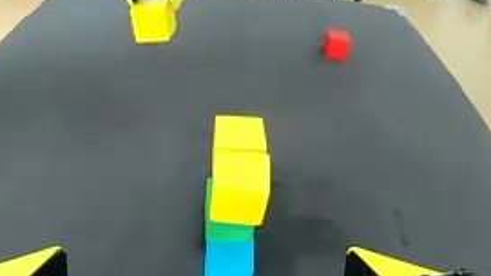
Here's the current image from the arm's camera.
[request] Fingers open to 3 in. Is the yellow cube at x=241, y=173 narrow enough for them? Reply YES or NO.
[reply] YES
[request] Please state how far the yellow cube at x=241, y=173 has to travel left/right, up/down and forward/back, in directions relative to the camera, to get to the small solid green cube at x=214, y=231. Report lengths in inches.
[reply] left: 0.6 in, down: 1.6 in, forward: 1.1 in
[request] Looking at the small solid green cube at x=214, y=231, would the red cube at x=339, y=42 have to come closer to the camera or go farther from it to end up there?
[reply] closer
